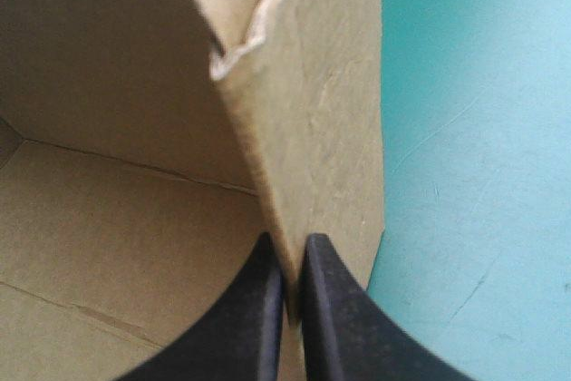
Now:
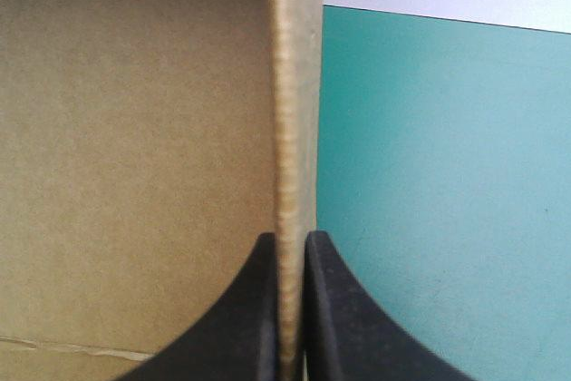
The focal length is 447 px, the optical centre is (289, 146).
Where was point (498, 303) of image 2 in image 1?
[537, 136]
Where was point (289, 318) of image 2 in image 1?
moved
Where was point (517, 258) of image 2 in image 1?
out of view
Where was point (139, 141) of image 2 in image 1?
out of view
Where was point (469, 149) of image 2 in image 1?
out of view
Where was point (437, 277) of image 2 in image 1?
[450, 105]
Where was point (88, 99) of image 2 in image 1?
out of view
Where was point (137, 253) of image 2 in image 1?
out of view
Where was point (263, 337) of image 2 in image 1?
on the gripper
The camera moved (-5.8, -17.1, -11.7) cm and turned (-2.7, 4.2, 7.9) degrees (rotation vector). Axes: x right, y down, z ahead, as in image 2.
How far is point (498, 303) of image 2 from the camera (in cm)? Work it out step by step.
Same point in image 1: (537, 136)
Lens distortion: small
With the camera's turn undone = (537, 136) rotated by (2.7, -4.2, -7.9) degrees = (492, 85)
Parallax in y = 85 − 303 = -218 px
Pixels from centre = 85 − 146 = -61 px
Depth = (focal length × move down − pixels from centre × move ahead) / parallax = (447 × (-17.1) − (-61) × (-11.7)) / (-218) = (-7643.7 − 713.7) / (-218) = -8357.4 / (-218) = 38.3 cm
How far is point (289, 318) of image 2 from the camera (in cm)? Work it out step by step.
Same point in image 1: it moved, so can't triangulate
Depth ≈ 9.5 cm
